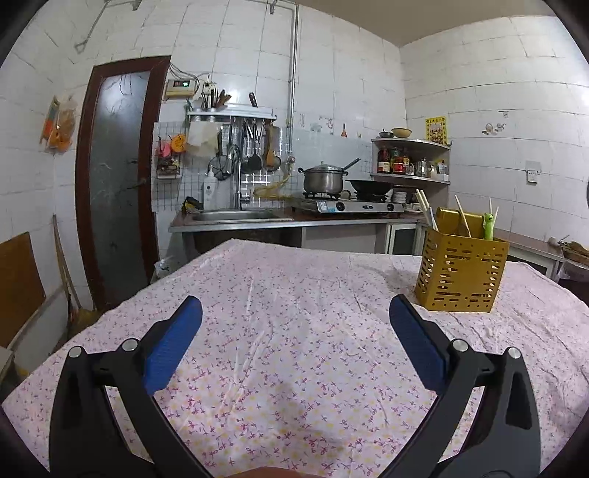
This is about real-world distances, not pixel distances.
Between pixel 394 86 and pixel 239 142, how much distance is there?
1.816m

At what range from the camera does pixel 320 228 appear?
1.186 meters

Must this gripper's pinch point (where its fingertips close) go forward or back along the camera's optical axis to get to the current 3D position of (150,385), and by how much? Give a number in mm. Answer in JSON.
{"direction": "back", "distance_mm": 78}

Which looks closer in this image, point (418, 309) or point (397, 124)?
point (418, 309)

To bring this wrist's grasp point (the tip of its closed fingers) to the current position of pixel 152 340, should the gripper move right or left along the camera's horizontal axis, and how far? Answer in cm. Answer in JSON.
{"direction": "left", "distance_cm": 5.3}

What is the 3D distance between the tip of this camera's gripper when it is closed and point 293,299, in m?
0.229

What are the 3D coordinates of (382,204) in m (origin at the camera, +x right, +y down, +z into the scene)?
(0.573, -0.199, 1.394)

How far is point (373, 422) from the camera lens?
0.435ft

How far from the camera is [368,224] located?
134.5 centimetres

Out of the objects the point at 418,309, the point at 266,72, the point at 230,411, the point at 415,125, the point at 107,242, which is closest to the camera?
the point at 230,411

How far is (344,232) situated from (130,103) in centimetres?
165.1

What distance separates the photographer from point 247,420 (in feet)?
0.448

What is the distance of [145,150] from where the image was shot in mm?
1174

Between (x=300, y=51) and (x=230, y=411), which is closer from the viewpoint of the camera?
(x=230, y=411)

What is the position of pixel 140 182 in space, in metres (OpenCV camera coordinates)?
(-1.004, -0.341, 1.211)

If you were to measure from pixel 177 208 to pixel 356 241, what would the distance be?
3.796ft

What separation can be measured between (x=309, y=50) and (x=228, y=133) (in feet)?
3.484

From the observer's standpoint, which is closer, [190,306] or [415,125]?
[190,306]

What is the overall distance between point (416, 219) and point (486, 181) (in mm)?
790

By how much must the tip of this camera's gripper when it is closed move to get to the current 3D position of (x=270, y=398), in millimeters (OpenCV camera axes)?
(-21, 111, 34)

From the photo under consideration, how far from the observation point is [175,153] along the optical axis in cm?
123.9

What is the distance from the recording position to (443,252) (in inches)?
11.70

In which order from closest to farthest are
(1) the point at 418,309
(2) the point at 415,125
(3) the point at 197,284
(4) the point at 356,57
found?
(1) the point at 418,309, (3) the point at 197,284, (4) the point at 356,57, (2) the point at 415,125

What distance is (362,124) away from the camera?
5.910 ft

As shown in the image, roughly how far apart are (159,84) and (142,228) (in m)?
1.003

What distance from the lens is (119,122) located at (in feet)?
3.404

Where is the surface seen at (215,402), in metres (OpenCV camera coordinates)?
(-0.068, 0.146, 0.150)
